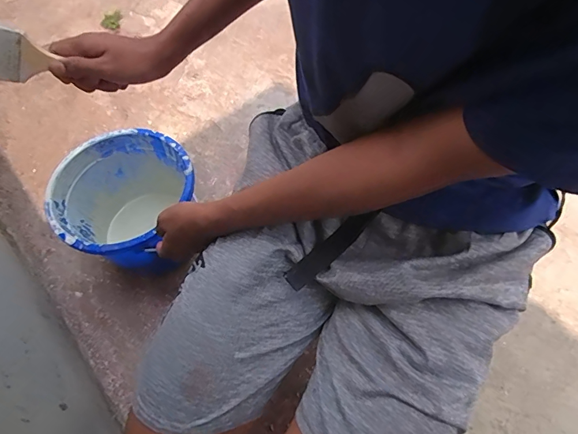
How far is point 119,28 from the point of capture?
114.1 centimetres

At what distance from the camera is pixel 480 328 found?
0.413 meters

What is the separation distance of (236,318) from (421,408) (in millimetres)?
207

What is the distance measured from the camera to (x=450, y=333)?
0.406 meters

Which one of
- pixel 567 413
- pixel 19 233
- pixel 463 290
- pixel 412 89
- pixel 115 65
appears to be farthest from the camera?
pixel 19 233

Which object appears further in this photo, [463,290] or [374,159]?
[463,290]

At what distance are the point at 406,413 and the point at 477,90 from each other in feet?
0.990

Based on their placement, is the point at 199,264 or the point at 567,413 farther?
the point at 567,413

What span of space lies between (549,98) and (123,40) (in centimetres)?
44.1

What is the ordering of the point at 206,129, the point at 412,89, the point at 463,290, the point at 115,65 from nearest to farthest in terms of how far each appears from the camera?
the point at 412,89, the point at 463,290, the point at 115,65, the point at 206,129

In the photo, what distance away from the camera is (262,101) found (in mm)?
1020

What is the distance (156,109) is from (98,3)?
469 millimetres

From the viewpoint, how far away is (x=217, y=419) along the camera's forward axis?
1.461 ft

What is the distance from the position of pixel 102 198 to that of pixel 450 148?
69.5cm

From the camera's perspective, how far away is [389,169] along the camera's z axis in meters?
0.333

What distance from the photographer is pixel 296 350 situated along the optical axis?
49.4 cm

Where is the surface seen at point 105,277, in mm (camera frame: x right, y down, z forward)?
(-357, 117, 804)

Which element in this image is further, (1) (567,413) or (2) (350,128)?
(1) (567,413)

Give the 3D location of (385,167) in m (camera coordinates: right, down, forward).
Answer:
(0.079, -0.041, 0.337)

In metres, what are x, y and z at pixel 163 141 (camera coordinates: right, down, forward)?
(-0.215, -0.129, 0.707)

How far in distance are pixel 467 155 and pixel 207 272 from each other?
1.010 feet

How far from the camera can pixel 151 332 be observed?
75.1 cm

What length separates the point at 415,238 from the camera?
458 mm
